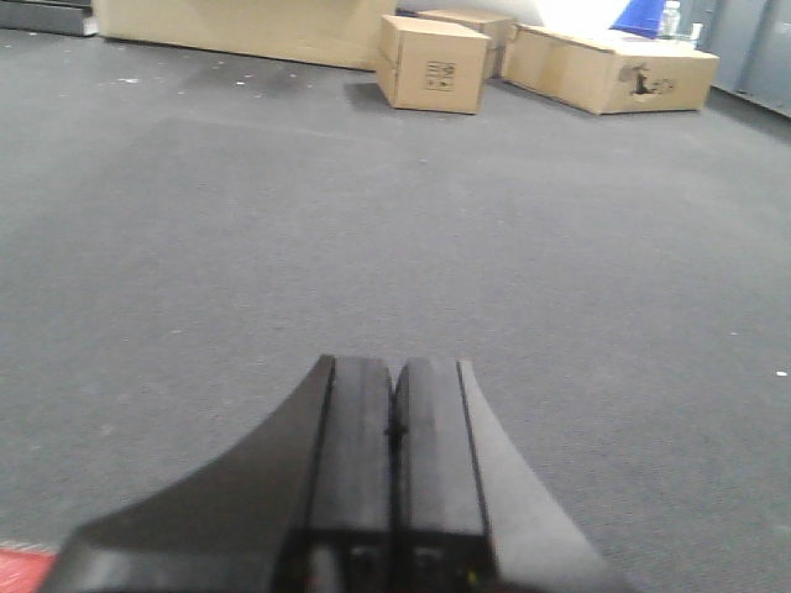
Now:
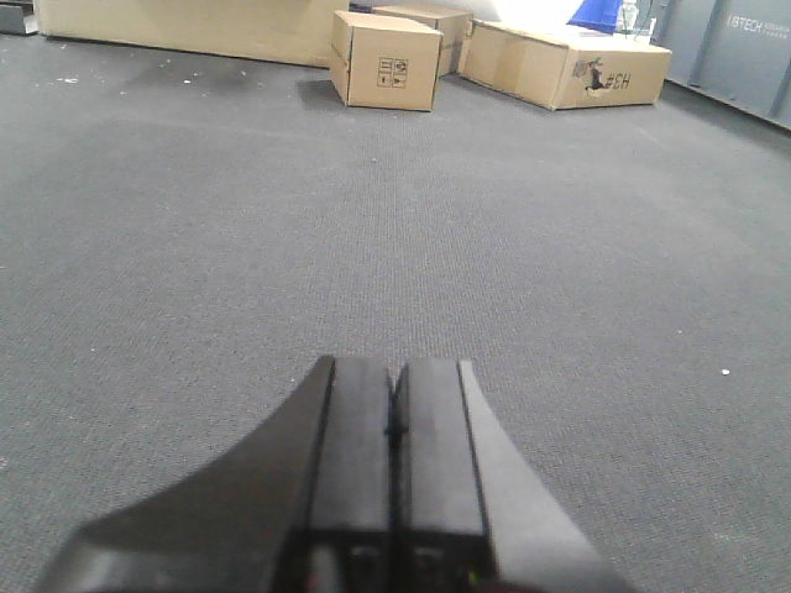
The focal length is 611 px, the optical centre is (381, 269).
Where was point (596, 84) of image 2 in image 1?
[641, 89]
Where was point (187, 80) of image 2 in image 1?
[240, 82]
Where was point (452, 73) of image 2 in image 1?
[495, 77]
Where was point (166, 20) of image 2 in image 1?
[218, 24]
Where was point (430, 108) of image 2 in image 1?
[476, 111]
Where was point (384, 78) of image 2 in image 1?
[432, 81]
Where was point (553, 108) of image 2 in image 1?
[598, 112]
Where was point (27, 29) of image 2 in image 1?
[87, 30]
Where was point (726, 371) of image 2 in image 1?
[781, 372]
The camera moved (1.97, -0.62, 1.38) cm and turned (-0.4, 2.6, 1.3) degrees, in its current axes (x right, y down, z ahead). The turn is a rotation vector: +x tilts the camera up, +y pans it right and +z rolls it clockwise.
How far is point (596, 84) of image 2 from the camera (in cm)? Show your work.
In image 1: (641, 89)
Lens distortion: small
Corrected for the turn = (641, 89) rotated by (0.4, -2.6, -1.3) degrees = (605, 82)
Parallax in x = 605 - 596 = 9 px, too small to triangulate
Estimated depth ≈ 92.0 cm
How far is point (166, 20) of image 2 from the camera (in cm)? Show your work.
In image 1: (218, 24)
Lens distortion: small
Corrected for the turn = (218, 24) rotated by (0.4, -2.6, -1.3) degrees = (182, 20)
Parallax in x = 182 - 166 = 16 px
Pixels from centre = 182 - 381 = -199 px
Depth = (focal length × move right - pixels from centre × move ahead) / parallax = (611 × 1.97 - (-199) × 1.38) / 16 = (1203.67 - (-274.62)) / 16 = 1478.29 / 16 = 92.4 cm
